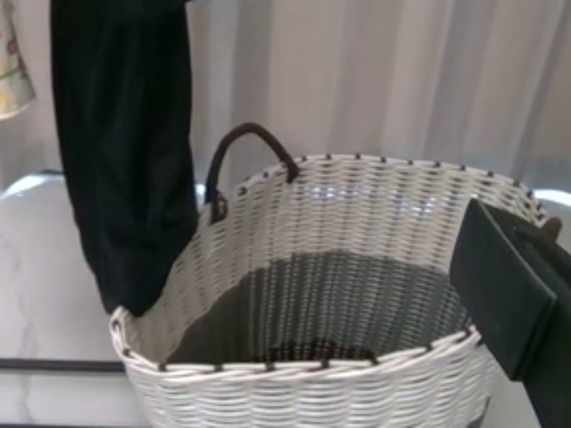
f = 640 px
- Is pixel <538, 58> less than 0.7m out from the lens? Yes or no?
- no
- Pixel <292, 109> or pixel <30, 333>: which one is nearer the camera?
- pixel <30, 333>
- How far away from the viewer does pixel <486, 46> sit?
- 1.5m
